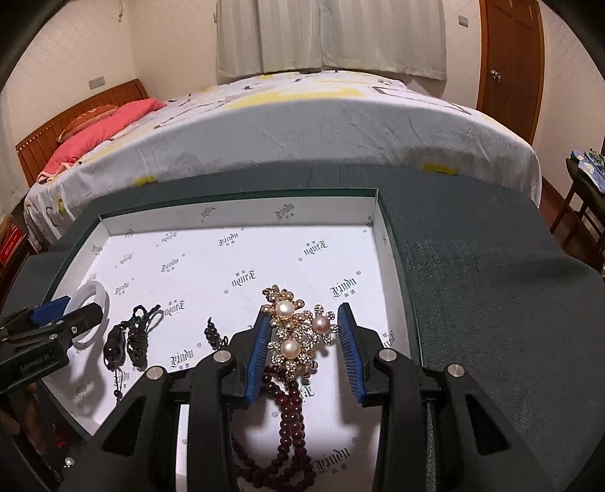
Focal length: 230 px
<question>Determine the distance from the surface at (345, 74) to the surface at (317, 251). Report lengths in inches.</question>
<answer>approximately 52.5 inches</answer>
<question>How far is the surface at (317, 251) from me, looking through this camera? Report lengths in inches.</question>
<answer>approximately 7.0 inches</answer>
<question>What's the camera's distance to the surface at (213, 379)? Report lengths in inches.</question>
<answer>approximately 2.4 inches</answer>
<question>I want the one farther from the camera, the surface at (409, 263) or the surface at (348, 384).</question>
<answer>the surface at (409, 263)</answer>
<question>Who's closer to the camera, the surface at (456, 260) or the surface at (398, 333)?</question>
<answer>the surface at (398, 333)</answer>
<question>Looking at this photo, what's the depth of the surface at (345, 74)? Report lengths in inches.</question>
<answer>approximately 39.7 inches</answer>
